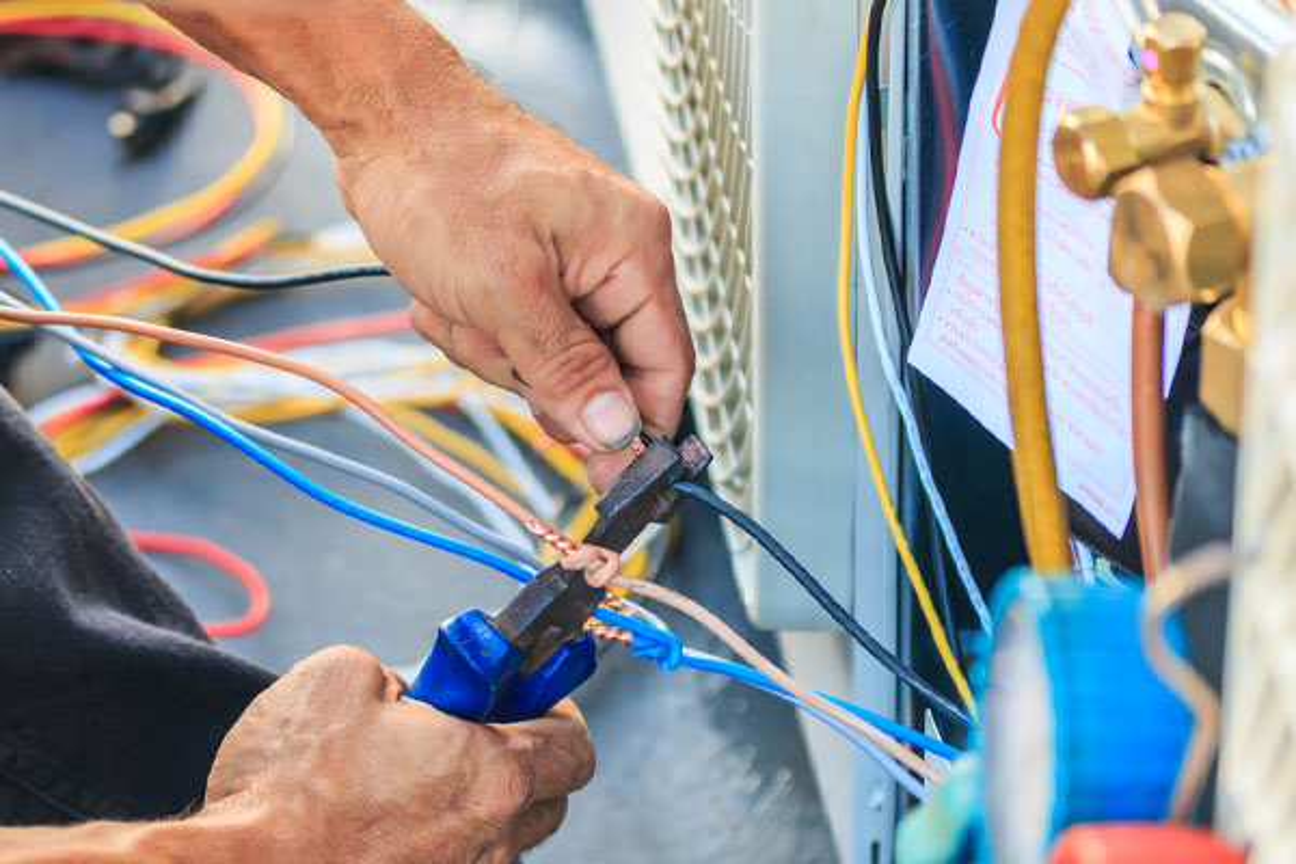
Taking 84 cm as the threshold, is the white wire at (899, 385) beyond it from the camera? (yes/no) no
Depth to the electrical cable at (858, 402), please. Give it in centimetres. 66.8
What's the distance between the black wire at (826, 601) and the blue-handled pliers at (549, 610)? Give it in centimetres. 9.1
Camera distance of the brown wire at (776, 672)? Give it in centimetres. 60.1
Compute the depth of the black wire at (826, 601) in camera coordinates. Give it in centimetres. 64.3
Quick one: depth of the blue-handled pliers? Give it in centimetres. 61.8
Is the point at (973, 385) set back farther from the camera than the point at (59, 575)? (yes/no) no
